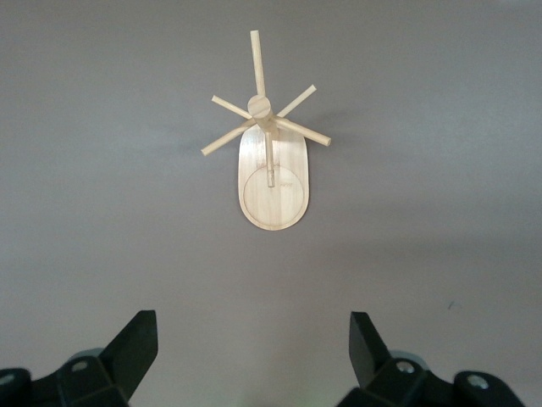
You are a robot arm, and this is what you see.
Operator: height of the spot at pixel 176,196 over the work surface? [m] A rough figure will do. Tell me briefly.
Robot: It's 0.00 m up.
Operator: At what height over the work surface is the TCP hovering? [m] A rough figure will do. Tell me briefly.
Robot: The tips are 0.50 m up.
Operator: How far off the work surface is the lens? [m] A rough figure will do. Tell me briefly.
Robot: The camera is at 0.65 m.
